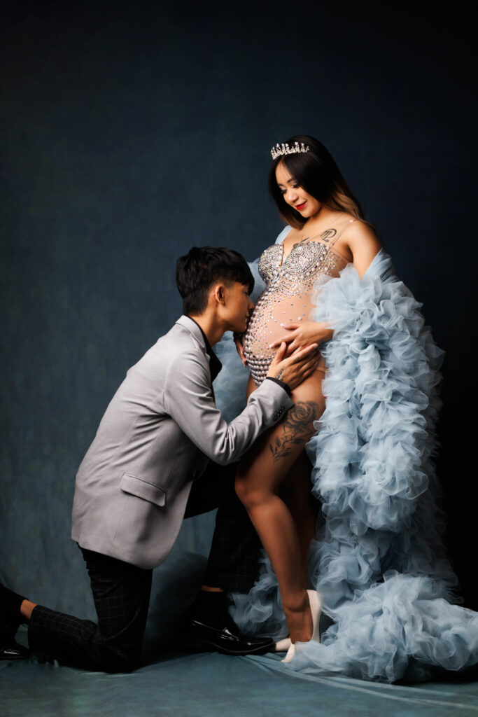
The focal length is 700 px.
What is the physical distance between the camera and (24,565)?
2.80 metres

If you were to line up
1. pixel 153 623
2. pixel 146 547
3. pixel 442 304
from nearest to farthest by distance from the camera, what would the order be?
pixel 146 547, pixel 153 623, pixel 442 304

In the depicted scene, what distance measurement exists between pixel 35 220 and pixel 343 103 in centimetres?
138

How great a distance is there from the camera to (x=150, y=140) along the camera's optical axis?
3.01m

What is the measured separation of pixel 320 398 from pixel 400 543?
0.46 m

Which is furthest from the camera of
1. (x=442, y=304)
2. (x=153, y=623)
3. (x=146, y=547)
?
(x=442, y=304)

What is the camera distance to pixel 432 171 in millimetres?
2793

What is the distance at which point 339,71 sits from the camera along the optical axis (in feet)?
9.57

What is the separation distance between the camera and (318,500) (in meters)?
2.16

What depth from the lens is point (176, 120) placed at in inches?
119

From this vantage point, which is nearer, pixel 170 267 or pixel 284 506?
pixel 284 506

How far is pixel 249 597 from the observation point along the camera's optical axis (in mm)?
2209

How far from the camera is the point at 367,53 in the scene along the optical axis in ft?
9.47

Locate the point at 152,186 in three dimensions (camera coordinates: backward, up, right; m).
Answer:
(-3.00, 0.73, -0.37)

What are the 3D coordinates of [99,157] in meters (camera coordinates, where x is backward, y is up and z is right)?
(-3.00, 0.85, -0.59)

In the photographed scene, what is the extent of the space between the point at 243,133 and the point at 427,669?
2173 millimetres

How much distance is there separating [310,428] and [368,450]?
0.21 metres

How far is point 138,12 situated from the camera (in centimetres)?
303

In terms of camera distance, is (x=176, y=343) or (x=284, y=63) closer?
(x=176, y=343)

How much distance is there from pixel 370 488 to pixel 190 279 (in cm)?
81

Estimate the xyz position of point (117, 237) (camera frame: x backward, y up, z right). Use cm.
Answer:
(-298, 51, -51)

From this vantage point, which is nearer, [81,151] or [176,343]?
[176,343]

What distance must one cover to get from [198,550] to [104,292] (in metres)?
1.13
